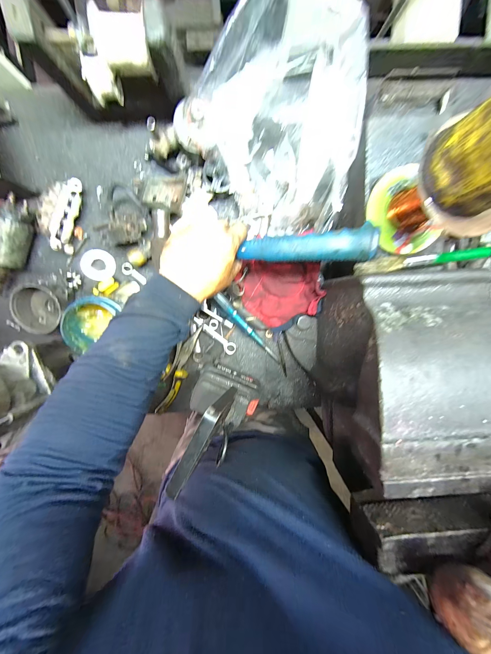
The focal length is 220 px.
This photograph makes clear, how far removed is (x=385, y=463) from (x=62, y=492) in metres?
0.277

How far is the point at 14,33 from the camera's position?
0.228 meters

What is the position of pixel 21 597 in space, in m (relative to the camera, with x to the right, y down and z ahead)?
(-0.144, 0.174, 0.144)

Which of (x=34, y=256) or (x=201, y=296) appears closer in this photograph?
(x=201, y=296)

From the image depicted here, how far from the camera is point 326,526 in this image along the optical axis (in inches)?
9.22

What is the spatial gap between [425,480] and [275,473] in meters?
0.174

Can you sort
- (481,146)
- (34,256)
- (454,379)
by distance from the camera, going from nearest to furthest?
1. (481,146)
2. (454,379)
3. (34,256)

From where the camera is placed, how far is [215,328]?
423 mm

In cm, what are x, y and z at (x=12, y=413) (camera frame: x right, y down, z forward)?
(-27.7, 10.3, 26.6)

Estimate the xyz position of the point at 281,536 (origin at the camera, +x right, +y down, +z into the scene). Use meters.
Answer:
(0.035, 0.204, 0.218)

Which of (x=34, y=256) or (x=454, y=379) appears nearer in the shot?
(x=454, y=379)

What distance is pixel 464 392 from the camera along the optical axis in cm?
19.3

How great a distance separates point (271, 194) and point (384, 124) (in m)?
0.166

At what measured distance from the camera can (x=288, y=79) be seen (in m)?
0.293

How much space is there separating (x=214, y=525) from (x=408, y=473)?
0.637 feet

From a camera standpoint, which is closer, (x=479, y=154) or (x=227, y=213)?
(x=479, y=154)

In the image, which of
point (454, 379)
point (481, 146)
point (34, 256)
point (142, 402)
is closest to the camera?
point (481, 146)

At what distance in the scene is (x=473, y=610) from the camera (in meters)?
0.138

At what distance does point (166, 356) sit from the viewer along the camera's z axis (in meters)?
0.263

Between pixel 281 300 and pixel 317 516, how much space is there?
11.53 inches

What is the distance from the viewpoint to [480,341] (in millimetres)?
206

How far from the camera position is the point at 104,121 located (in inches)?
14.25

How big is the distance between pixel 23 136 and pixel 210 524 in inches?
24.60
